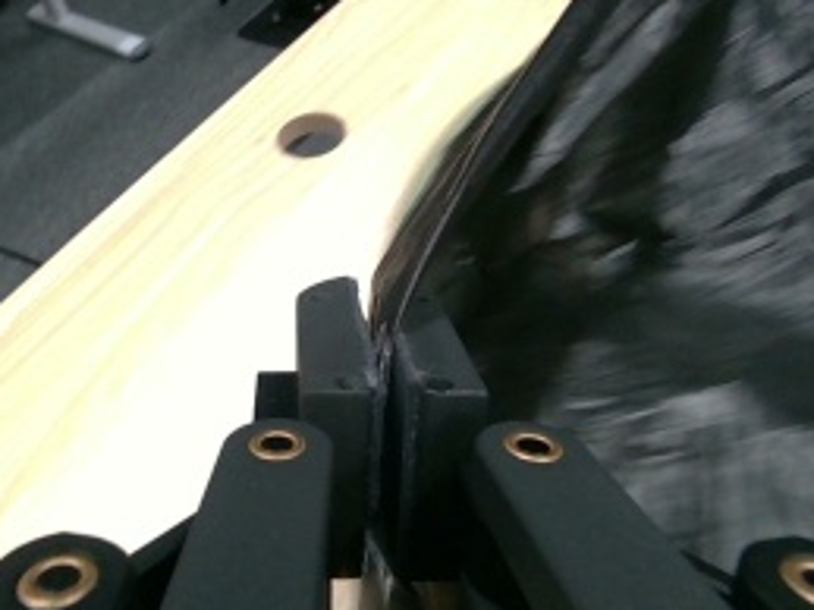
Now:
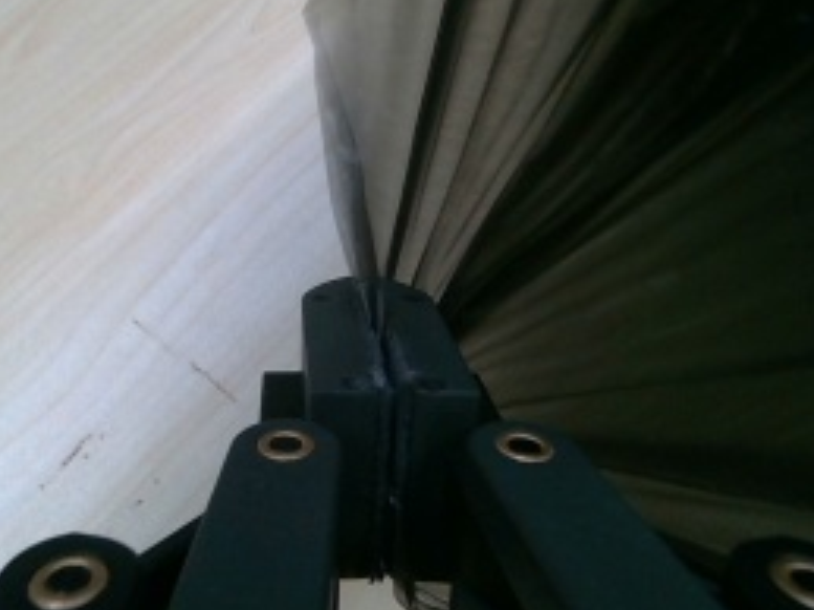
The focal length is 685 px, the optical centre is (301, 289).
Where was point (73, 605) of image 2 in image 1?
on the gripper
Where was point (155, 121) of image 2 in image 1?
[208, 444]
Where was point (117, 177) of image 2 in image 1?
[183, 496]
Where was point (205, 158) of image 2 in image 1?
hidden
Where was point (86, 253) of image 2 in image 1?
hidden
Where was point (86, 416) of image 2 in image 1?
out of view
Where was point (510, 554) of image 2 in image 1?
on the gripper
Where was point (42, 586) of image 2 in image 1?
on the gripper
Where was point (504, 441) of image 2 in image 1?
on the gripper
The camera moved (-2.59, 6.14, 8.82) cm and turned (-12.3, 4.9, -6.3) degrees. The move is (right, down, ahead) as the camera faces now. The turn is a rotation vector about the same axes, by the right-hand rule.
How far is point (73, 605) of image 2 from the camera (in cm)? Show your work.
In image 1: it moves with the camera, so can't triangulate
Estimated depth ≈ 5.5 cm
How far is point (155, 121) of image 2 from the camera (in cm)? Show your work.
In image 1: (208, 444)
Lens distortion: small
With the camera's turn undone = (208, 444) rotated by (12.3, -4.9, 6.3) degrees = (142, 282)
Disparity in y = 282 - 121 = 161 px
Pixels from centre = 282 - 289 = -7 px
Depth = (focal length · move down - pixels from centre · move ahead) / disparity = (685 · 6.14 - (-7) · 8.82) / 161 = (4205.9 - (-61.74)) / 161 = 4267.64 / 161 = 26.5 cm
